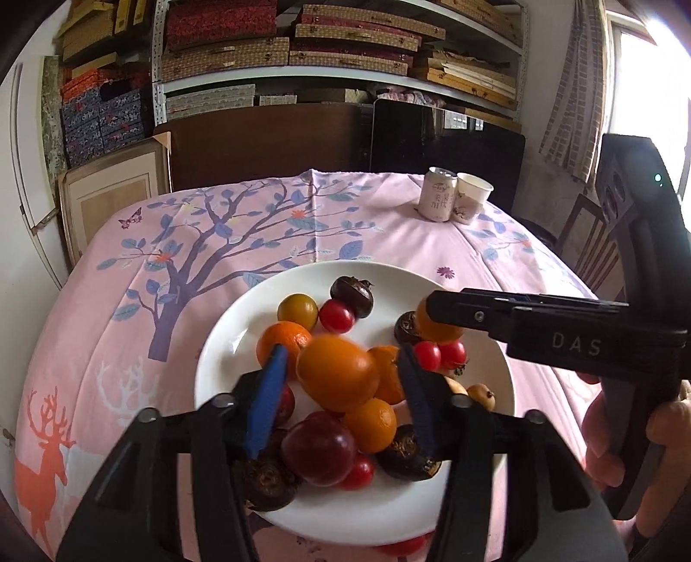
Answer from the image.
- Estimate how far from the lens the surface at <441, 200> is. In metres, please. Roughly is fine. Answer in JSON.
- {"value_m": 0.43}
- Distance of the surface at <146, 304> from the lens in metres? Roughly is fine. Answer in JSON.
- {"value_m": 0.25}
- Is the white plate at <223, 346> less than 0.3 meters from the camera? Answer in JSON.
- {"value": true}
